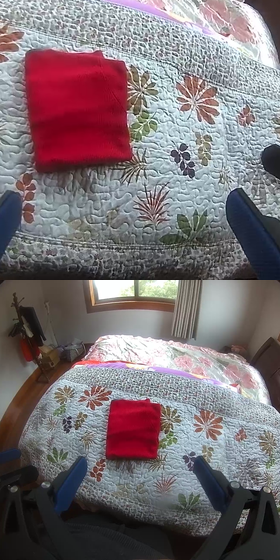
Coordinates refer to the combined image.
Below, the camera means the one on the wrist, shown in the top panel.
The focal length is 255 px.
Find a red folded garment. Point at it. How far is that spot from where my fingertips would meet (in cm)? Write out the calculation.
Where the fingertips would meet: at (123, 184), depth: about 13.1 cm
Red folded garment: at (78, 110), depth: about 54.1 cm
Forward = object depth - fingertip depth = 54.1 - 13.1 = 41.0 cm
Right of the fingertips: about -9.6 cm
Down from the fingertips: about -5.2 cm
Distance = sqrt(forward^2 + right^2 + down^2) = sqrt(41.0^2 + (-9.6)^2 + (-5.2)^2) = 42.4 cm
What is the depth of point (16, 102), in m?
0.524
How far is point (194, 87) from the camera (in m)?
0.717
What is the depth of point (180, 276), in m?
0.553
